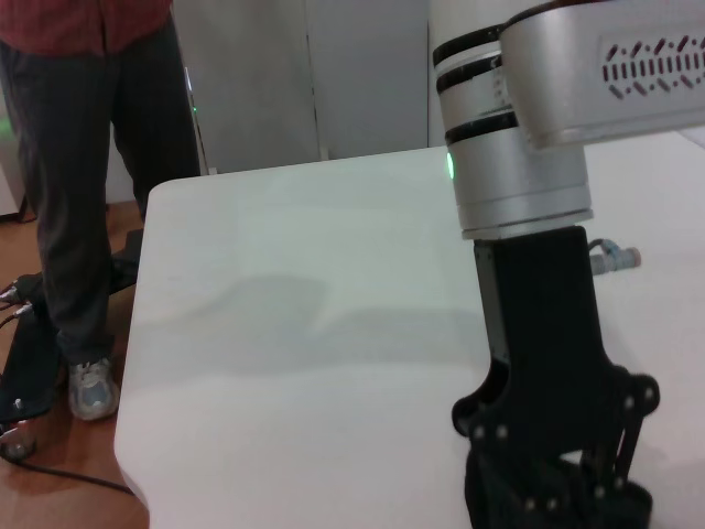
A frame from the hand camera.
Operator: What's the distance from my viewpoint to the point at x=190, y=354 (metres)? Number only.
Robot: 0.463
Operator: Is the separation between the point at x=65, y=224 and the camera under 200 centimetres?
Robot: Yes
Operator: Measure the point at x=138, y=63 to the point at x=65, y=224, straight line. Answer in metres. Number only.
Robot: 0.310
